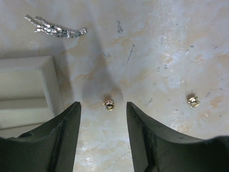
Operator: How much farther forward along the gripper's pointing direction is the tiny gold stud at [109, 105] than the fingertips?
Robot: Close to 0.9 cm.
